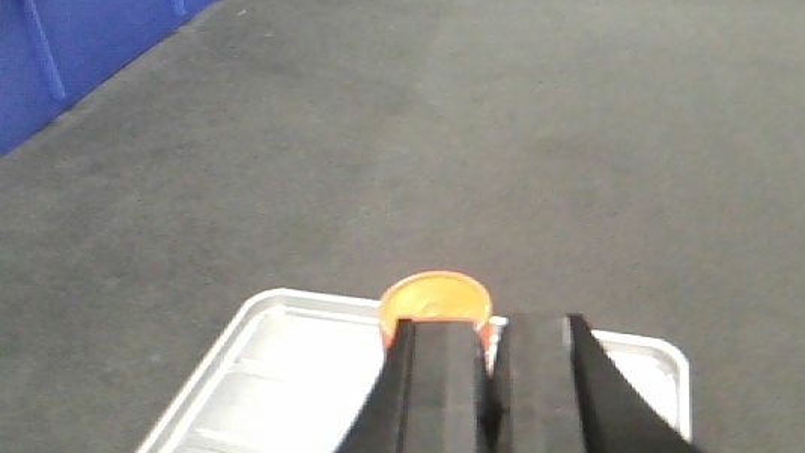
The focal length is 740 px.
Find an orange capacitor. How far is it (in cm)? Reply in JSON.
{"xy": [435, 297], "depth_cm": 31.1}
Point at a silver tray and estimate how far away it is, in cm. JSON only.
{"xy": [226, 444], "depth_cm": 34.5}
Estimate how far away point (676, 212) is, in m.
0.491
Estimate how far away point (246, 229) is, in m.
0.484
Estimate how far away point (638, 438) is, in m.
0.080
